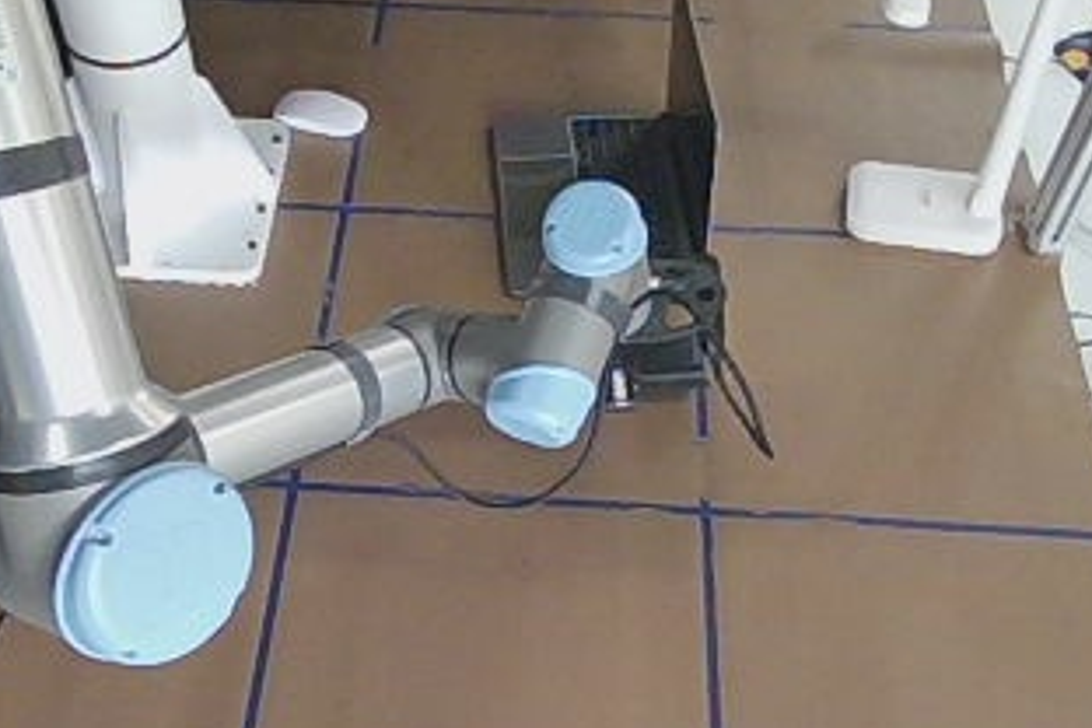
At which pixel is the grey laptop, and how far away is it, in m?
(666, 159), 1.518 m
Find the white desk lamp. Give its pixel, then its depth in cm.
(894, 208), 145.1 cm
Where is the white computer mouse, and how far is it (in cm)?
(330, 113), 154.5 cm
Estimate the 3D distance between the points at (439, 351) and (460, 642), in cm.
27.1
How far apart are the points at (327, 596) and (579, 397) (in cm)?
33.8
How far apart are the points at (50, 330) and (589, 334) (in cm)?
43.1
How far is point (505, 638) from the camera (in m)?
1.156
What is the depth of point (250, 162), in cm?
144.6
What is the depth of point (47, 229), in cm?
64.9
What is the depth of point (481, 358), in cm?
100.5
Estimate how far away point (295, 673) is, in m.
1.137
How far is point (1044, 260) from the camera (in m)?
1.421
